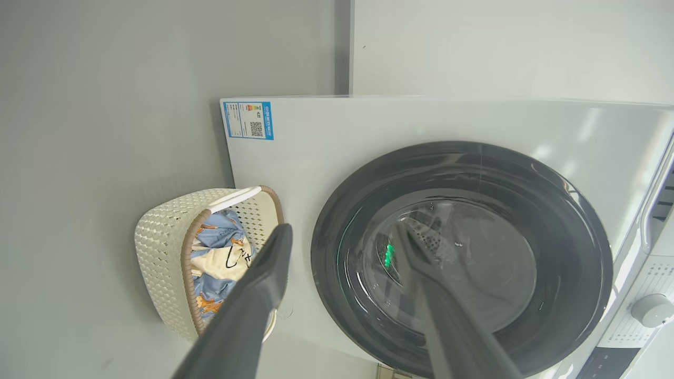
(1) Distance of the spot at pixel (218, 21) from camera < 120 cm? Reply YES or NO.
Solution: YES
(2) Which is farther away in this picture, the spot at pixel (365, 340) or the spot at pixel (294, 357)?
Solution: the spot at pixel (294, 357)
(3) For this photo, is the spot at pixel (237, 215) or the spot at pixel (566, 342) closer to the camera?
Solution: the spot at pixel (566, 342)
(4) What distance is the spot at pixel (271, 193) from the camera at?
Solution: 47.8 cm
(5) Please tell me the depth of the spot at pixel (108, 15) as seen from the camera.
Solution: 32.4 cm
